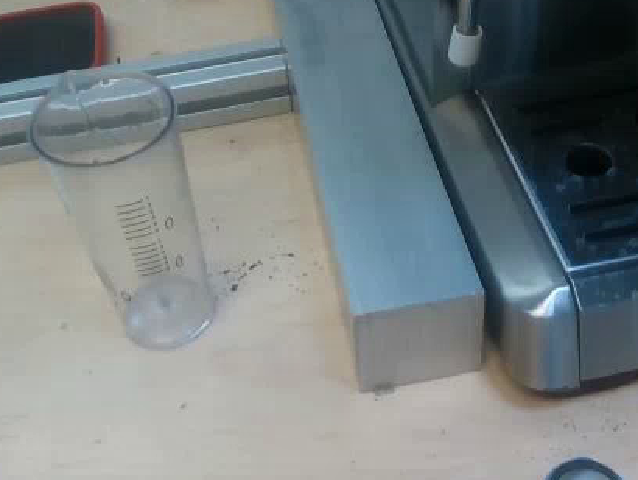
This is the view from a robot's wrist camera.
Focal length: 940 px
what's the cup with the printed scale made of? It looks like clear plastic.
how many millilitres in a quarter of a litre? A quarter of a litre is 250 millilitres.
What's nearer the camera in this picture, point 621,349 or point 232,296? point 621,349
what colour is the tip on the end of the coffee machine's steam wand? White
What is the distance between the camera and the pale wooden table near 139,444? 15 inches
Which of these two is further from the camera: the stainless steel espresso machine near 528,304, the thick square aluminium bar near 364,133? the thick square aluminium bar
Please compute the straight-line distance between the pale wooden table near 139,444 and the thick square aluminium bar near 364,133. 6 inches
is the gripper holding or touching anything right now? No, I can't see it holding or touching anything.
